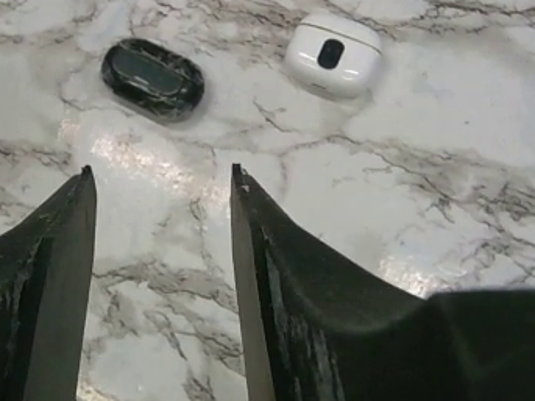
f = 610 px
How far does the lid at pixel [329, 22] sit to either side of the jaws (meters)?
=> right 0.092 m
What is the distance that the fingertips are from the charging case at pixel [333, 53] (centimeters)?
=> about 22.8 cm
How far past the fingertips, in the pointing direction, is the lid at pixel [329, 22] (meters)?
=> about 0.191 m
